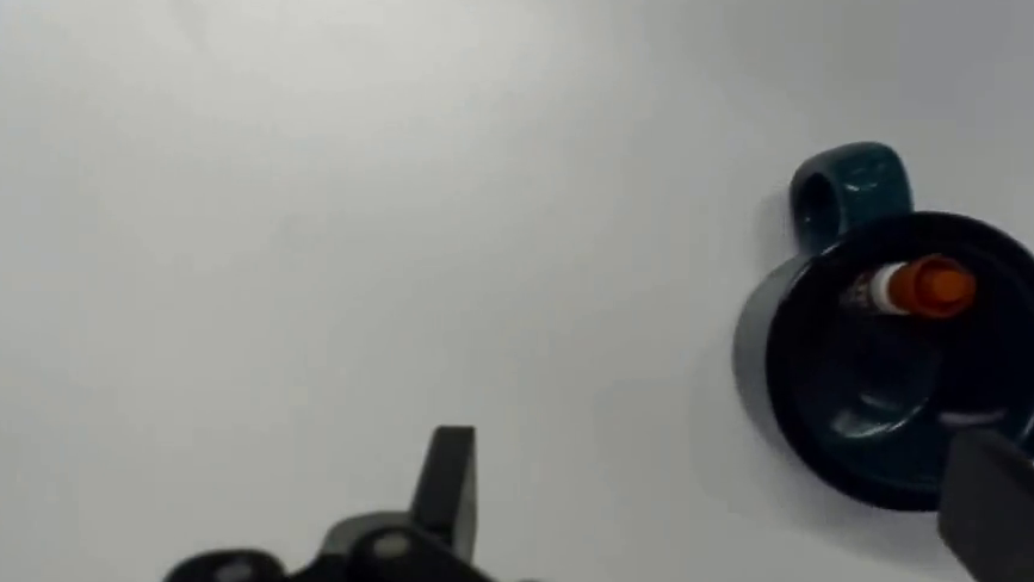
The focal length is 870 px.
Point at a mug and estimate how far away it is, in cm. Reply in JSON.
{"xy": [862, 383], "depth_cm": 37.4}
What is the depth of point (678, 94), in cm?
38.5
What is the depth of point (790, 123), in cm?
38.4
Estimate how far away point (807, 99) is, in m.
0.383
